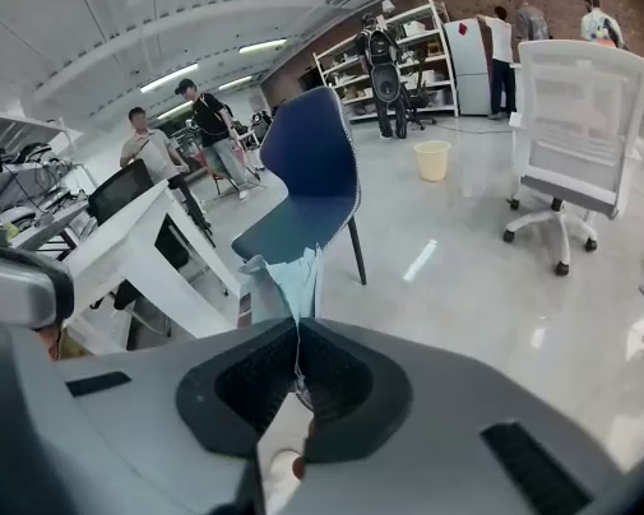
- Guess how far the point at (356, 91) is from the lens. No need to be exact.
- 3.33m
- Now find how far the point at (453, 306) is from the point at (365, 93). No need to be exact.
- 4.50m
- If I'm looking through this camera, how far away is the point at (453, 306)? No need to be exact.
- 0.72m
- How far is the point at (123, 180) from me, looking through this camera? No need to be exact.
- 0.77m
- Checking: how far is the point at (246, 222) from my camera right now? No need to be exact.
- 1.89m
